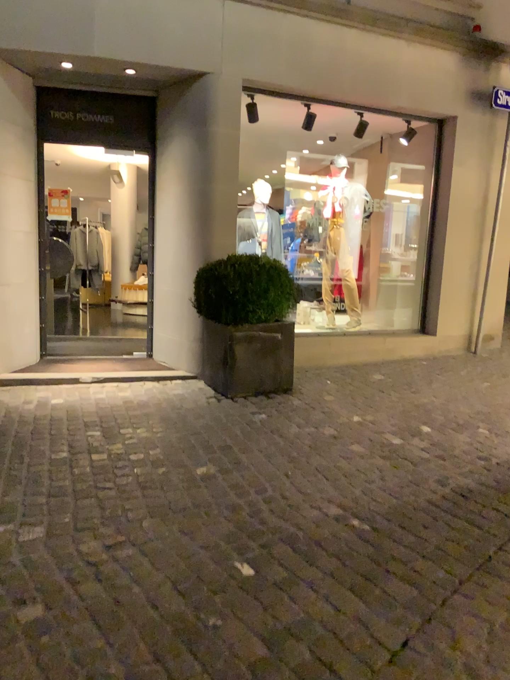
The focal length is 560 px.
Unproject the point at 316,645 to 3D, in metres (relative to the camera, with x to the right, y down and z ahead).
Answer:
(0.20, 1.00, 1.80)

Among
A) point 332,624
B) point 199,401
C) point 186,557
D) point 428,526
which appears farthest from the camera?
point 199,401

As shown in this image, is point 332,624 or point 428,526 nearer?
point 332,624

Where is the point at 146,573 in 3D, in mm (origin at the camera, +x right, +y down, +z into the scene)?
(-409, 915, 2137)

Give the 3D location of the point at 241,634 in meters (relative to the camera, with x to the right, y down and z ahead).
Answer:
(-0.04, 0.98, 1.83)

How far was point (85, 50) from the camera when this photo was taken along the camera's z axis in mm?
4441

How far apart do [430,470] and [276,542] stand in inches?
47.0

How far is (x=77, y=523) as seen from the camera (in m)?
2.51

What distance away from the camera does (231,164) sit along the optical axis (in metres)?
4.89

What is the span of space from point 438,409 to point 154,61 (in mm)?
3558

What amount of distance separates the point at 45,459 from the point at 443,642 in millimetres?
2284

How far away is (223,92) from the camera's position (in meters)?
4.82

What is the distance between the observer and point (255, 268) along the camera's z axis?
4.40 m

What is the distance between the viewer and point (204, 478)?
3014 mm

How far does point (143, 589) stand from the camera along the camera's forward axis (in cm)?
204

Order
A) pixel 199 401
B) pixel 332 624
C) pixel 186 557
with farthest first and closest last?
pixel 199 401 → pixel 186 557 → pixel 332 624

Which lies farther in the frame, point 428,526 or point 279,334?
point 279,334

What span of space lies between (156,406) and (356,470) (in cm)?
175

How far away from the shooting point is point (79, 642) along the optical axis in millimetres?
1772

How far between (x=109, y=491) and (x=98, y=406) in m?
1.49

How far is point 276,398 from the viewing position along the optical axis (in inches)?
178

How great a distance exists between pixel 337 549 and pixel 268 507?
0.46 meters
